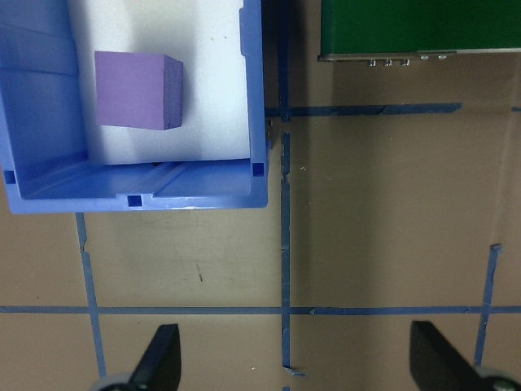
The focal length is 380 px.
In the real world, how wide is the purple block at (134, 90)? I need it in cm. 7.6 centimetres
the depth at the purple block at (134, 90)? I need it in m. 0.312 metres
